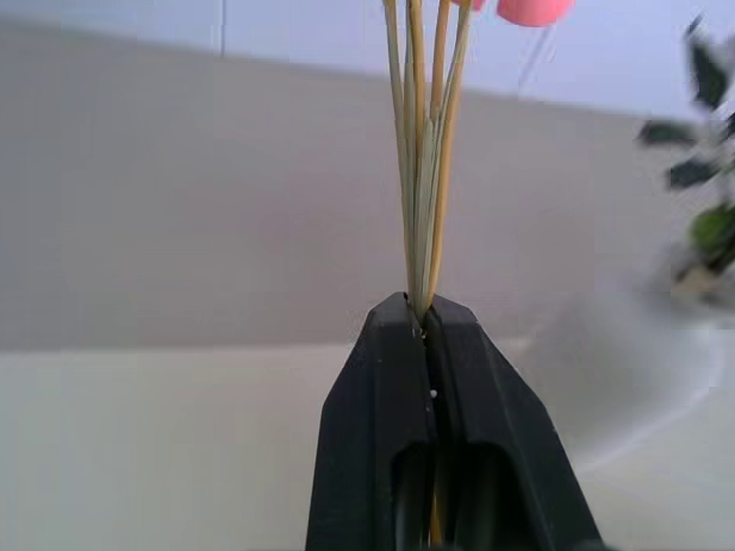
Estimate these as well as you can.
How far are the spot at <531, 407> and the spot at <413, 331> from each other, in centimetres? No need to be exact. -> ~2 centimetres
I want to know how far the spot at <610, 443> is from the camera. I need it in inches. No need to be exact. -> ~10 inches
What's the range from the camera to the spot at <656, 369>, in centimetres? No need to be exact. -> ~22 centimetres
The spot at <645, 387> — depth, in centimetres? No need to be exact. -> ~22 centimetres
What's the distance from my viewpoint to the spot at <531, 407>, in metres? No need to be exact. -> ~0.07 metres
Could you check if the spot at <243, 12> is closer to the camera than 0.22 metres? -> no
